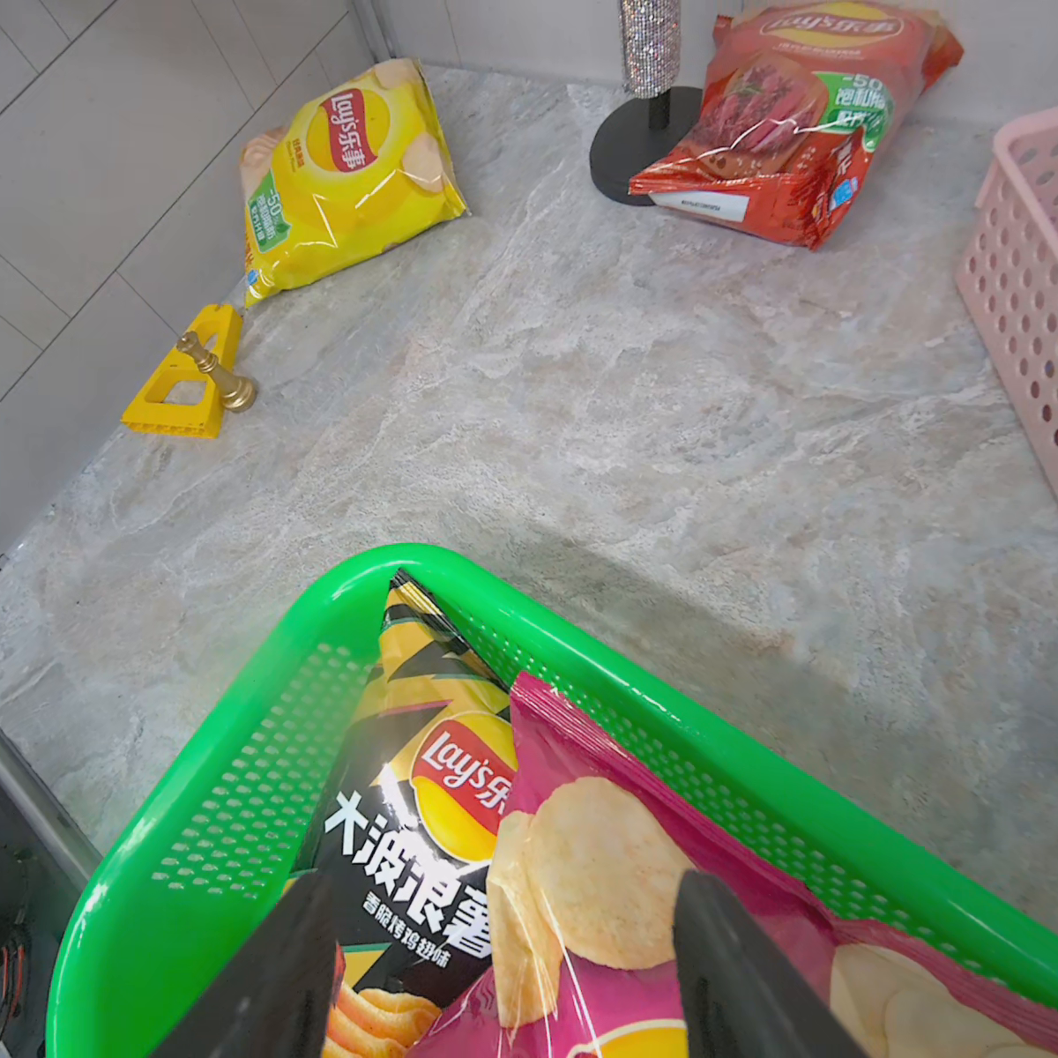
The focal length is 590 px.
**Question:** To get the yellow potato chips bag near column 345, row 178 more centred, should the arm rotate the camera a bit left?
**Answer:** yes

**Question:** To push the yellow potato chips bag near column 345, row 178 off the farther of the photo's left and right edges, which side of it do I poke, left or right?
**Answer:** left

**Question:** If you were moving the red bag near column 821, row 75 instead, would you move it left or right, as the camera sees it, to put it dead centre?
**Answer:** left

